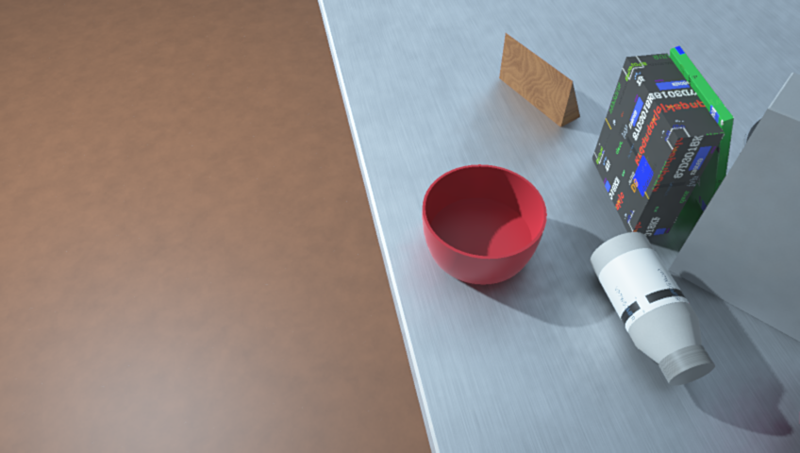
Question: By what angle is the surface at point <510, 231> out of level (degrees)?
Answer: 0

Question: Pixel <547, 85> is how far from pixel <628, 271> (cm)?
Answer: 21.8

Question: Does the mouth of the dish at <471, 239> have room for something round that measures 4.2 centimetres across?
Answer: yes

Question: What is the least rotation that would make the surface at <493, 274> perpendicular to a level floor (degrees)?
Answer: 8

